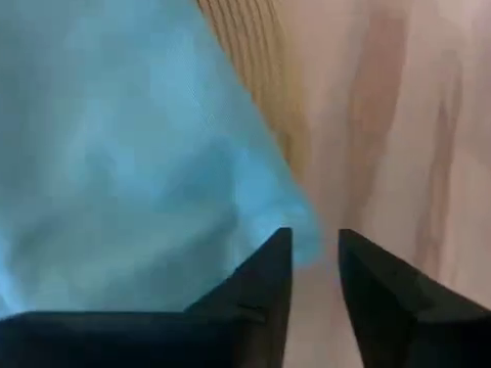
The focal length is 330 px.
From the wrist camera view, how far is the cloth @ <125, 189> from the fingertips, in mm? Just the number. 83
